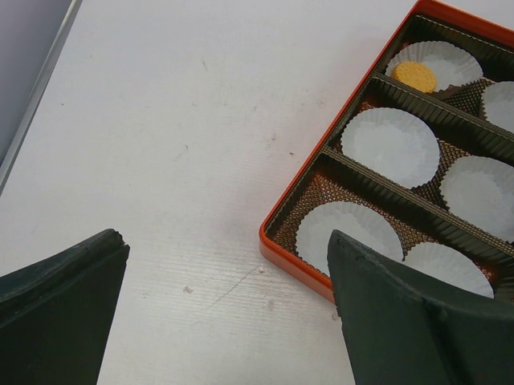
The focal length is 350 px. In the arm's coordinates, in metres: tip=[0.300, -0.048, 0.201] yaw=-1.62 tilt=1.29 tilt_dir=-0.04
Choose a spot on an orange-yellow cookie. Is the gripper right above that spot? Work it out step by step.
Orange-yellow cookie: at (413, 74)
Where the gripper would land: (240, 296)
Error right in the image ≈ 0.190 m
Error up in the image ≈ 0.232 m
Image right, in the arm's axes = (cos(yaw), sin(yaw)) = (cos(-1.62), sin(-1.62)) = (-0.049, -0.999)
Image up, in the arm's axes = (-sin(yaw), cos(yaw)) = (0.999, -0.049)
Move = error right * image right + error up * image up = 0.190 * (-0.049, -0.999) + 0.232 * (0.999, -0.049) = (0.222, -0.201) m
New position = tip + move = (0.300, -0.048) + (0.222, -0.201) = (0.522, -0.249) m
Length of the move = sqrt(0.222^2 + (-0.201)^2) = 0.299 m
Lined up (within 0.02 m)? 0.299 >= 0.02, so no
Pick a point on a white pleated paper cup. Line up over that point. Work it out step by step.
White pleated paper cup: at (488, 192)
Where the gripper would land: (240, 296)
Error right in the image ≈ 0.243 m
Error up in the image ≈ 0.095 m
Image right, in the arm's axes = (cos(yaw), sin(yaw)) = (cos(-1.62), sin(-1.62)) = (-0.049, -0.999)
Image up, in the arm's axes = (-sin(yaw), cos(yaw)) = (0.999, -0.049)
Move = error right * image right + error up * image up = 0.243 * (-0.049, -0.999) + 0.095 * (0.999, -0.049) = (0.083, -0.247) m
New position = tip + move = (0.300, -0.048) + (0.083, -0.247) = (0.383, -0.295) m
Length of the move = sqrt(0.083^2 + (-0.247)^2) = 0.261 m
Already lined up (within 0.02 m)? 0.261 >= 0.02, so no
